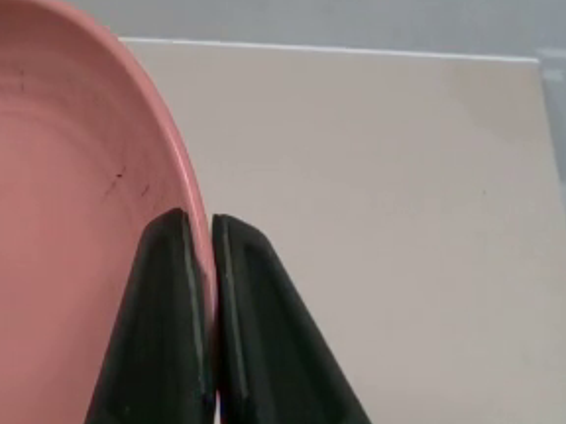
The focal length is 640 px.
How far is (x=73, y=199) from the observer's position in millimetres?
168

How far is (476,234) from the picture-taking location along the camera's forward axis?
50.9 cm

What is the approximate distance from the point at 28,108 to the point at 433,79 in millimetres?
545

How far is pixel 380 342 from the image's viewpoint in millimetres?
436

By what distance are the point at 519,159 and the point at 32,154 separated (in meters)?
0.47

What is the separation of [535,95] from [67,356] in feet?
1.86

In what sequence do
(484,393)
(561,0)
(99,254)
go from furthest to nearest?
(561,0), (484,393), (99,254)

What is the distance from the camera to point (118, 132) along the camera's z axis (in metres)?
0.16

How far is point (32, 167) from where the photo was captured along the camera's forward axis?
6.92 inches

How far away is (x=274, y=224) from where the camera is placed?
0.53m

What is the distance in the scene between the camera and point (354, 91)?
0.66 metres

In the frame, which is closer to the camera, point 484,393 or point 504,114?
point 484,393

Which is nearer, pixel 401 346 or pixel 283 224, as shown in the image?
pixel 401 346

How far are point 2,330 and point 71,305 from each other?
2.6 centimetres

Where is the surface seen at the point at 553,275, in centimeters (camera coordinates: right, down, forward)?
(17.9, 4.5, 47.7)

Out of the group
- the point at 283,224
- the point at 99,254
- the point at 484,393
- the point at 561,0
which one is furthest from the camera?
the point at 561,0

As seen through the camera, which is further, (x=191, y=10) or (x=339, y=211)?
(x=191, y=10)

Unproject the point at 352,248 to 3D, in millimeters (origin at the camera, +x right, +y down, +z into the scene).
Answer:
(50, 28, 504)

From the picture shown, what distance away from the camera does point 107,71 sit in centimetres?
15.8

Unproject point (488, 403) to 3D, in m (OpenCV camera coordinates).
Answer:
(0.118, 0.114, 0.401)

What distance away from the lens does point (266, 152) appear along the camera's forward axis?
59.7 centimetres

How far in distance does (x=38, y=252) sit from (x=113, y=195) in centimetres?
3.0

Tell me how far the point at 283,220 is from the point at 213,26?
0.913 ft
